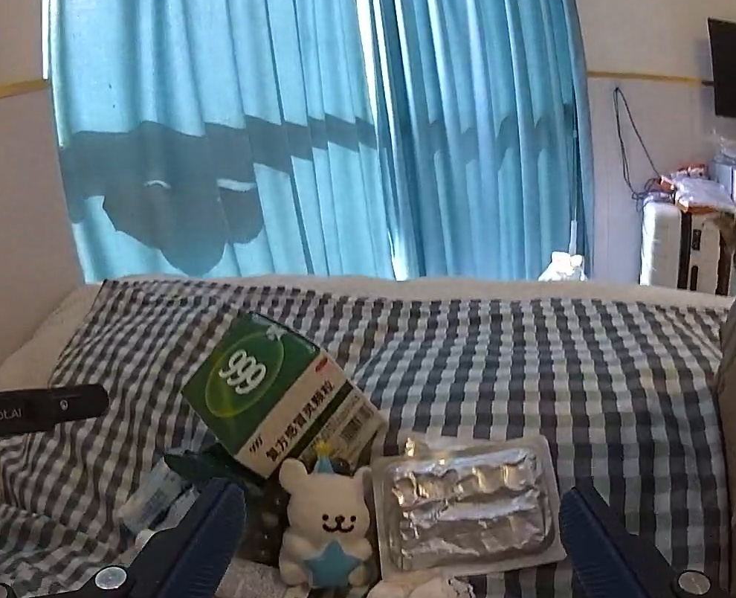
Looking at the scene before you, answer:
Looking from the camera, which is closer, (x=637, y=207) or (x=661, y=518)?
(x=661, y=518)

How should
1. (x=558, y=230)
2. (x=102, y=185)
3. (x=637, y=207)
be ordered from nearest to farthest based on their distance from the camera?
(x=102, y=185) < (x=637, y=207) < (x=558, y=230)

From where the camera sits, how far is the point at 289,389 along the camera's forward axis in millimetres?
245

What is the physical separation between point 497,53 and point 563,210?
791 mm

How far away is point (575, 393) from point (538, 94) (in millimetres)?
1945

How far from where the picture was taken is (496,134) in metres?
1.973

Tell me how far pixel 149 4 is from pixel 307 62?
0.741 meters

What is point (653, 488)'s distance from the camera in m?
0.196

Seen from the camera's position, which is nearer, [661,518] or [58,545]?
[661,518]

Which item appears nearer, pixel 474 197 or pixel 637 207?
pixel 637 207

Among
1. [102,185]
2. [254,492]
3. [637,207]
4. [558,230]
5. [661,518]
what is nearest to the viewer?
[661,518]

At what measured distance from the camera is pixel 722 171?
132.4 cm

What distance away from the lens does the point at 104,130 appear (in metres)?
0.873

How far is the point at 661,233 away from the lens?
136.9 centimetres

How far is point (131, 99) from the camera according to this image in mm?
925

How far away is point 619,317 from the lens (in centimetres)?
34.4

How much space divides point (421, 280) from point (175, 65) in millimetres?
915

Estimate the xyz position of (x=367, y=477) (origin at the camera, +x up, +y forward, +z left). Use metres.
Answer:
(-0.101, 0.249, 0.001)

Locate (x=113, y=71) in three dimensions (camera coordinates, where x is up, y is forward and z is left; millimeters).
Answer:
(548, 859, 593)

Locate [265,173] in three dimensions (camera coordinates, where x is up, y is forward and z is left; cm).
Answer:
(38.0, 132.8, 30.7)

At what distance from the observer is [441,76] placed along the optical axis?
6.512 feet

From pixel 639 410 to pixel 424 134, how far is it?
2066 mm

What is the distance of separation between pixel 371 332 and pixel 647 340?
0.238 m
